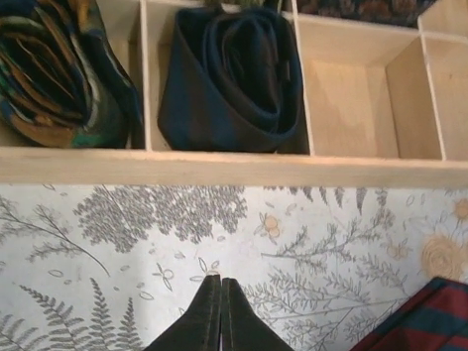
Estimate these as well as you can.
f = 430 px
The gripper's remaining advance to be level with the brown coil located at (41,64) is 16.3 centimeters.
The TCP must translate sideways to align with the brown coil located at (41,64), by 11.3 centimeters to the left.
